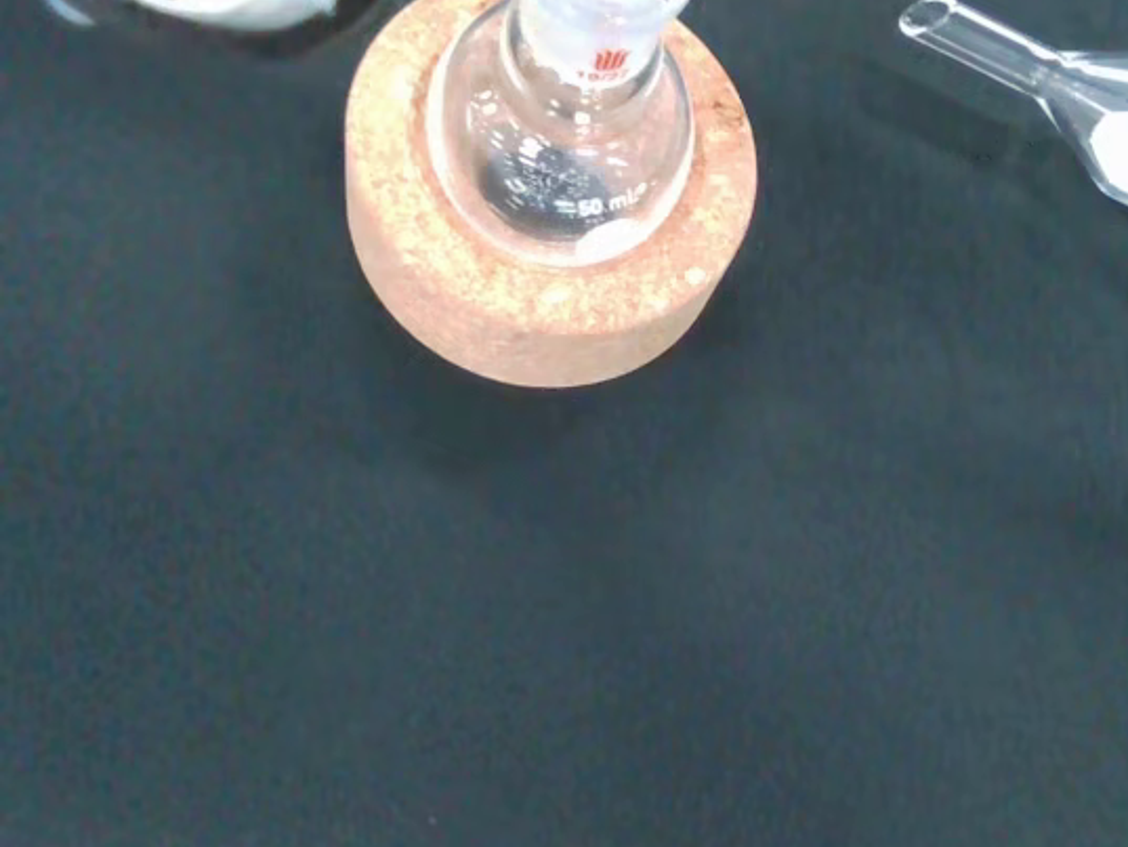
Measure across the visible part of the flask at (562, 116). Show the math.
True size ≈ 4.8 cm
Edges: (429, 116), (692, 116)
Size in pixels = 692 - 429 = 263 px
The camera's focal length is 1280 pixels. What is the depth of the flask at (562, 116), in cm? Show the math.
Distance from the camera = focal length × true size / size in pixels = 1280 × 4.8 / 263 = 23.4 cm
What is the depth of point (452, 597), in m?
0.24
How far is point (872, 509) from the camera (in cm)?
27.0
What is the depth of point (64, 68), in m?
0.26
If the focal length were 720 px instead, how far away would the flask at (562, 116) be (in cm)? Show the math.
Distance from the camera = focal length × true size / size in pixels = 720 × 4.8 / 263 = 13.1 cm
